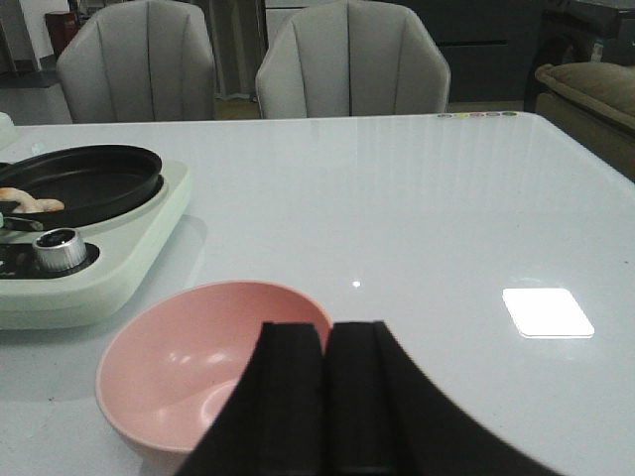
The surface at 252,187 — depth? 63.1 cm
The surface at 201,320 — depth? 34.8 cm
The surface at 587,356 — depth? 34.7 cm
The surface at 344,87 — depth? 131.5 cm
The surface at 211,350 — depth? 34.7 cm
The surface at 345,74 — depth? 131.0 cm
